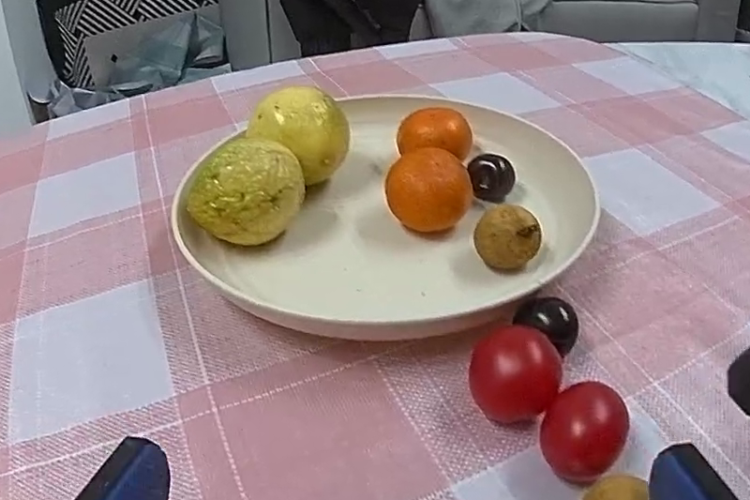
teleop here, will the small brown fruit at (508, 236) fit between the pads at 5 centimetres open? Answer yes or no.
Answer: Yes
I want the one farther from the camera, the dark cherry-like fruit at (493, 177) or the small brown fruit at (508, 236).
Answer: The dark cherry-like fruit
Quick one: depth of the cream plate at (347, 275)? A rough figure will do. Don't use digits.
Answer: Twenty-five centimetres
